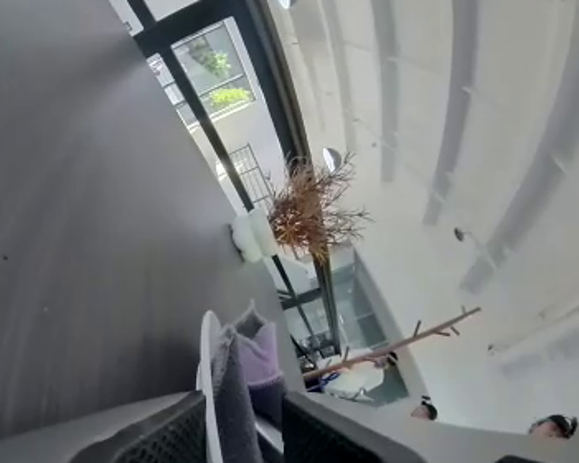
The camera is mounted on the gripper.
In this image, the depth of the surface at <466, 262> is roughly 401.9 centimeters.
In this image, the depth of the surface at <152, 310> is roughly 14.2 centimeters.
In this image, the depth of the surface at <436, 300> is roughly 417.4 centimeters.
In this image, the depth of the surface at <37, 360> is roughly 5.3 centimeters.
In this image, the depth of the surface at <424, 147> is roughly 417.6 centimeters.
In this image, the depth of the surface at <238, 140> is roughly 738.9 centimeters.
